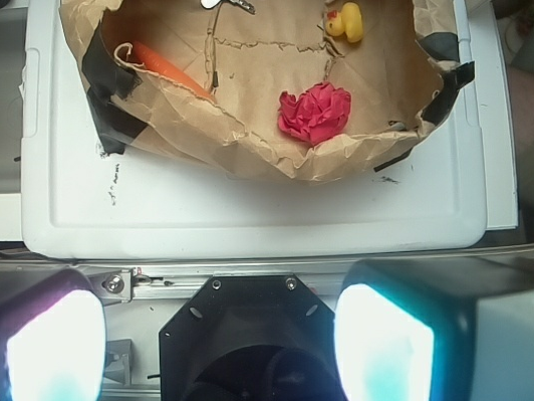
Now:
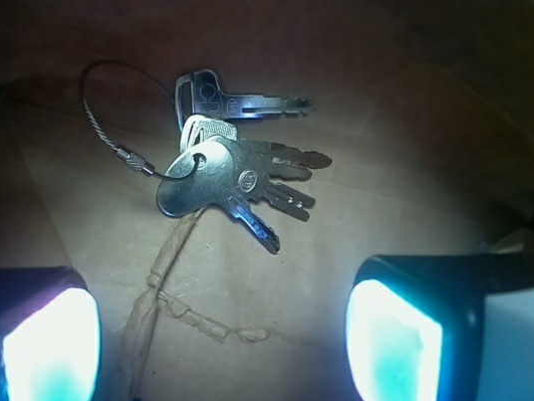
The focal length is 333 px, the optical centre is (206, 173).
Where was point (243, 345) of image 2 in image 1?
[248, 48]
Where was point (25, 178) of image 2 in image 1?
[145, 10]
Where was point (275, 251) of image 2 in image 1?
[253, 13]
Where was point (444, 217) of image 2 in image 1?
out of view
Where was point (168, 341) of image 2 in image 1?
[220, 52]
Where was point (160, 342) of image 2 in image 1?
[217, 53]
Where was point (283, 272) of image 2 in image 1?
[258, 20]
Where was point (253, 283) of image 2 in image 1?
[247, 26]
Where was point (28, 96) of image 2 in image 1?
out of view
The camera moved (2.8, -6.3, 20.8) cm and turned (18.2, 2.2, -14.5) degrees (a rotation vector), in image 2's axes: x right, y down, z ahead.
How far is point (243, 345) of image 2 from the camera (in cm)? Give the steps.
Match in image 1: (248, 48)
Lens distortion: small
With the camera's turn undone = (248, 48) rotated by (-18.2, -2.2, 14.5) degrees = (248, 170)
Disparity in y = 170 - 345 = -175 px
Pixels from centre = 170 - 173 = -3 px
Depth = (focal length · move down - pixels from centre · move ahead) / disparity = (333 · (-6.3) - (-3) · 20.8) / (-175) = (-2097.9 - (-62.4)) / (-175) = -2035.5 / (-175) = 11.6 cm
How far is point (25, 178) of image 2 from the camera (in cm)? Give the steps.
Match in image 1: (145, 10)
Lens distortion: small
With the camera's turn undone = (145, 10) rotated by (-18.2, -2.2, 14.5) degrees = (165, 115)
Disparity in x = 165 - 25 = 140 px
Pixels from centre = 165 - 206 = -41 px
Depth = (focal length · move right - pixels from centre · move ahead) / disparity = (333 · 2.8 - (-41) · 20.8) / 140 = (932.4 - (-852.8)) / 140 = 1785.2 / 140 = 12.8 cm
